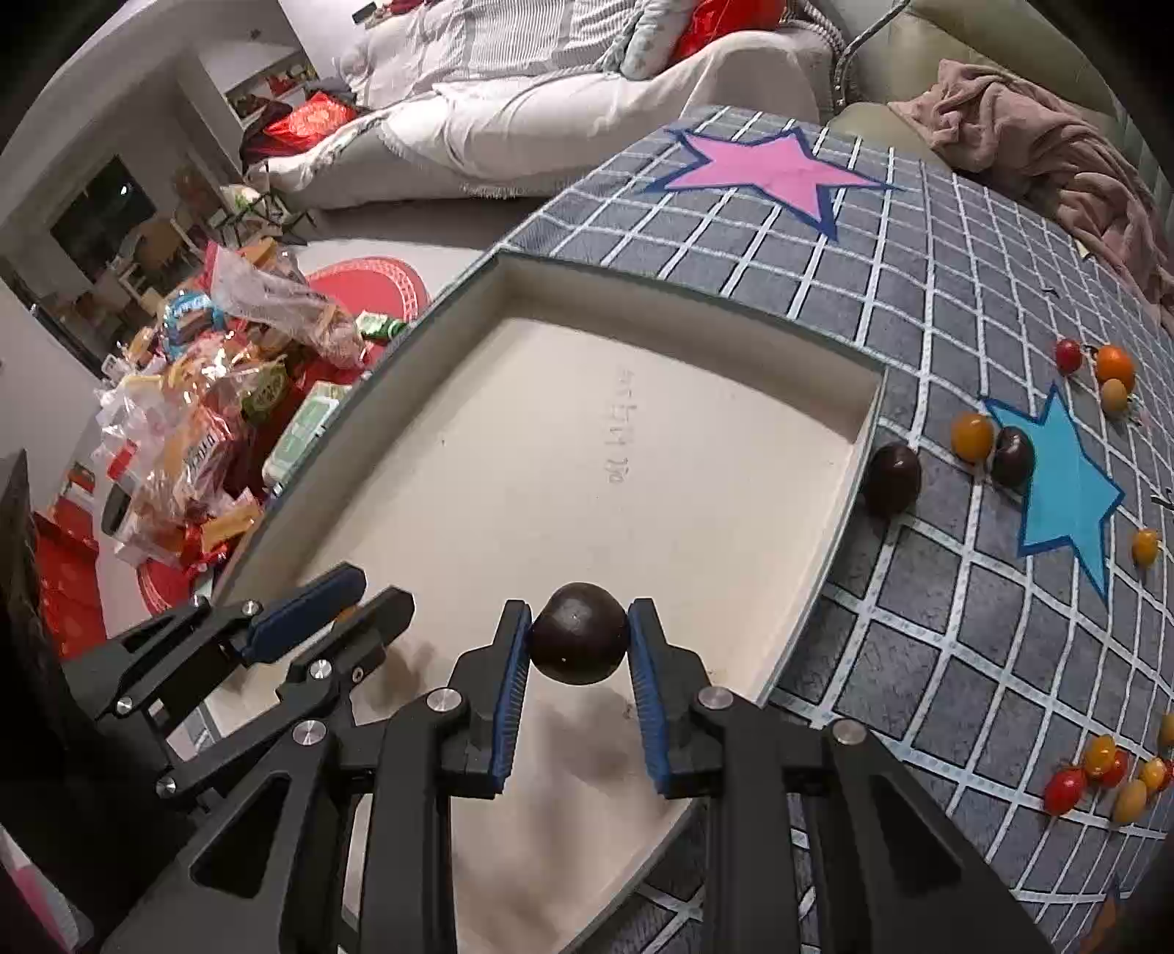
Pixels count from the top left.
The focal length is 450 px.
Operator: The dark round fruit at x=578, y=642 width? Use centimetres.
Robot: 2.5 centimetres
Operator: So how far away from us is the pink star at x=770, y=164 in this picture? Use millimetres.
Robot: 283 millimetres
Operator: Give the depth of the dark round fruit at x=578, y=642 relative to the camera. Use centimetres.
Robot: 10.6 centimetres
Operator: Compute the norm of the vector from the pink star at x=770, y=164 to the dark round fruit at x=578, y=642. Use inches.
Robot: 16.1 inches
